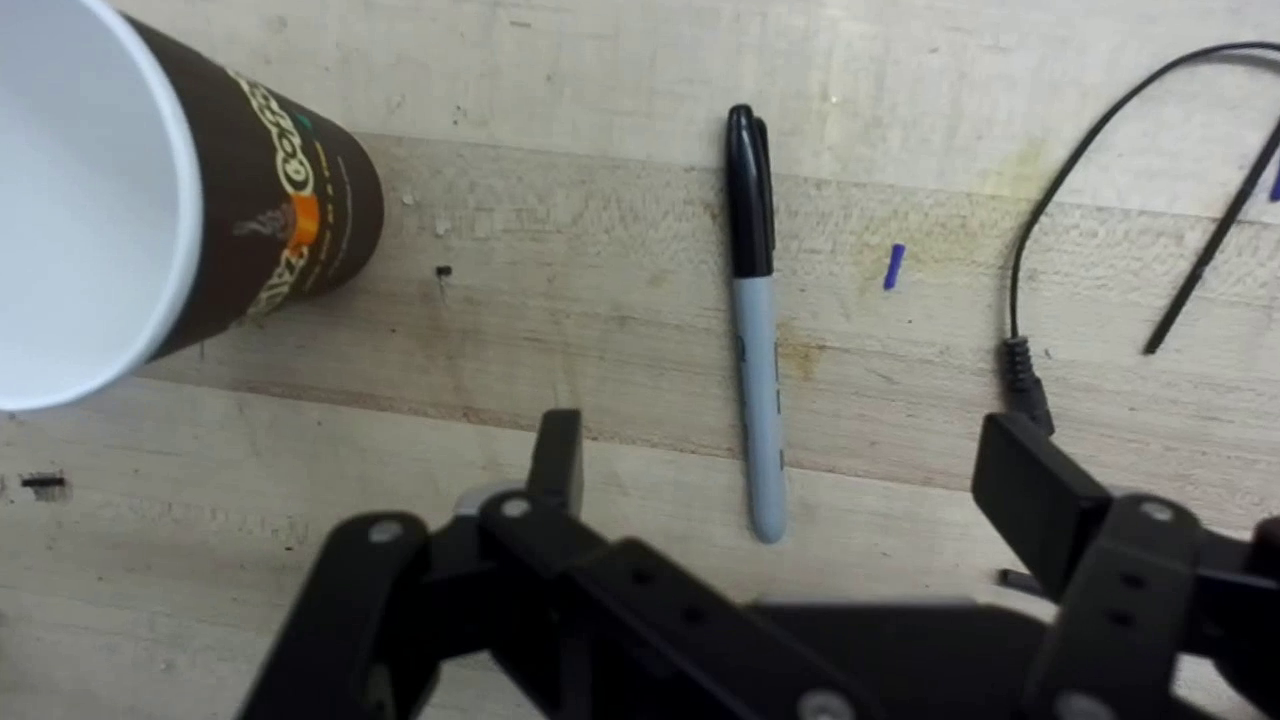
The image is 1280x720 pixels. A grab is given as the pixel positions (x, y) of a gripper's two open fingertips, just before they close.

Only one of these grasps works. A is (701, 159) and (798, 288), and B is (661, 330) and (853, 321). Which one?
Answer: B

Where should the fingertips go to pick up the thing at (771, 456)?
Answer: [[703, 341], [811, 332]]

